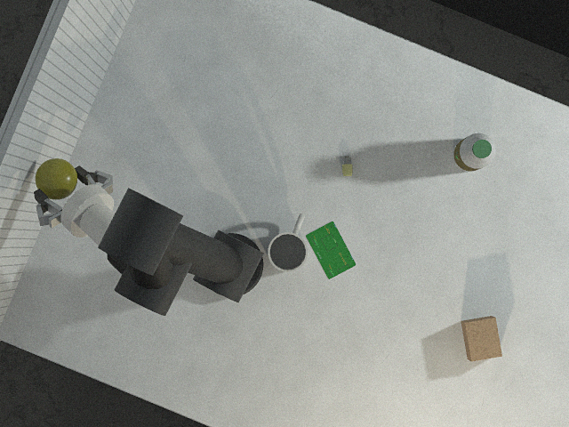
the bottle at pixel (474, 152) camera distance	2.6 metres.
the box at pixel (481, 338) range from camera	2.8 metres.
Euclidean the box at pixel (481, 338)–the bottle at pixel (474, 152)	0.3 metres.
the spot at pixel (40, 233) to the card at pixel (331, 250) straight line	0.5 metres.
